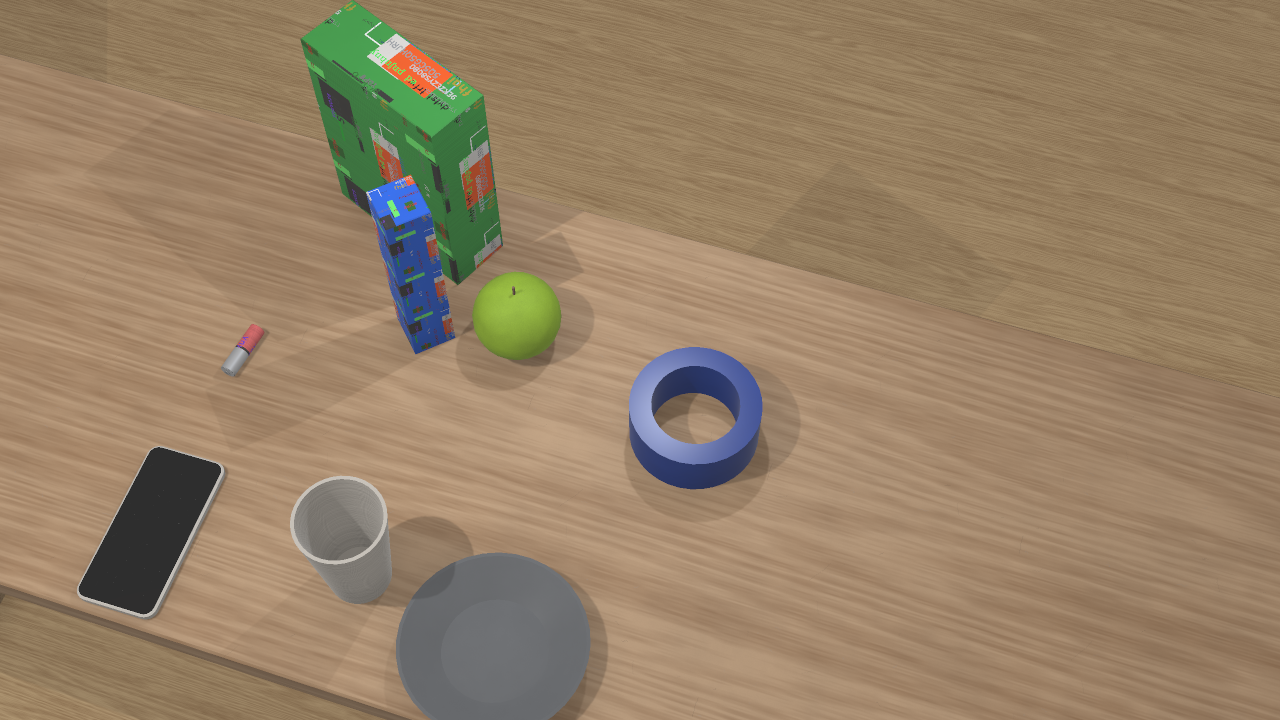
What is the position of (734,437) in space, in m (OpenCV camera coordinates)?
(0.079, 0.065, 1.311)

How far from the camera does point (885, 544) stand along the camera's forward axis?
1.31 metres

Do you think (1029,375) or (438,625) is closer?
(438,625)

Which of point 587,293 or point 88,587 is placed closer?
point 88,587

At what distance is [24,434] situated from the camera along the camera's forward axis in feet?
4.48

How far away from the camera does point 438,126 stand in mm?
1262

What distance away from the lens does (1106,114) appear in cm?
271.1

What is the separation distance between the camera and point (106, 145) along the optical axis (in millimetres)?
1527

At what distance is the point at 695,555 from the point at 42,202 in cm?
71.8

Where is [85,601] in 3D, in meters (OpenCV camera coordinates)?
(-0.457, 0.199, 1.285)

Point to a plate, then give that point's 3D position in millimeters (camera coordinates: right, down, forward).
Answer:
(493, 641), at (-119, 229, 1266)

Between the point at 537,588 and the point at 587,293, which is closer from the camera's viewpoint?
the point at 537,588

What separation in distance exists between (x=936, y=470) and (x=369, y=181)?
0.57 m

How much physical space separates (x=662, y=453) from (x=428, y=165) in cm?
31.0

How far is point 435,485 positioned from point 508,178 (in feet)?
4.47

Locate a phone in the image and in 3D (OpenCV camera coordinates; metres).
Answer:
(151, 532), at (-0.410, 0.145, 1.310)

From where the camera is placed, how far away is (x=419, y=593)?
1.27 metres

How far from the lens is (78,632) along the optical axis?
7.313 ft

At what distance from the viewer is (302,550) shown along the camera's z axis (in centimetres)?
119.2
